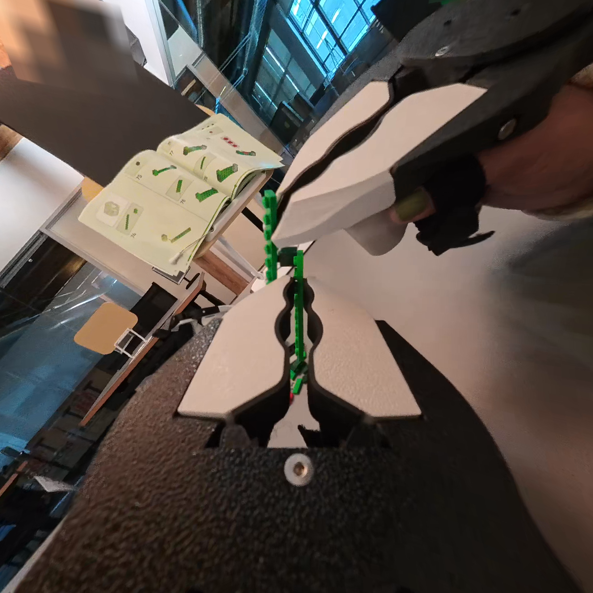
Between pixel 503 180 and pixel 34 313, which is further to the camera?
pixel 34 313

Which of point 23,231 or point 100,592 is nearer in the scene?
point 100,592

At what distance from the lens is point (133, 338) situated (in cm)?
180.9

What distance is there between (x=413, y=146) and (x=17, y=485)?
3860mm

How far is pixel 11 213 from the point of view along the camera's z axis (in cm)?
296.7

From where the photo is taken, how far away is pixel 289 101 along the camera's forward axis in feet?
15.608

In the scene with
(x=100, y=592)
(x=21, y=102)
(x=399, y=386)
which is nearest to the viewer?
(x=100, y=592)

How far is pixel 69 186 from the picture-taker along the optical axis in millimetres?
3077

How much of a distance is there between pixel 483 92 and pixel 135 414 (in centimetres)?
14.5

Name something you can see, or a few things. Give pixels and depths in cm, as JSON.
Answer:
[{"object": "small dark green brick", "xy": [286, 255], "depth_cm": 13.7}, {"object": "white table", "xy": [433, 304], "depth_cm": 20.0}, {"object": "open instruction booklet", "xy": [179, 192], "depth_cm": 44.7}]

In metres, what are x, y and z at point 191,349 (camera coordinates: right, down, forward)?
(-0.035, 0.017, 0.082)

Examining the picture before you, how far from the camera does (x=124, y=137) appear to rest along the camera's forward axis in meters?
0.471

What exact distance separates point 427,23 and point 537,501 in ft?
0.713

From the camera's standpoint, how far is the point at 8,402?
3513 millimetres

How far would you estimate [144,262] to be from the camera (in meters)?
3.536

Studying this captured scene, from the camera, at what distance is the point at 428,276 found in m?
0.224

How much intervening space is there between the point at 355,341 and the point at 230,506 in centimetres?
5.7

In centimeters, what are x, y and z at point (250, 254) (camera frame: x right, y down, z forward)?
(-75.0, -67.5, 401.4)
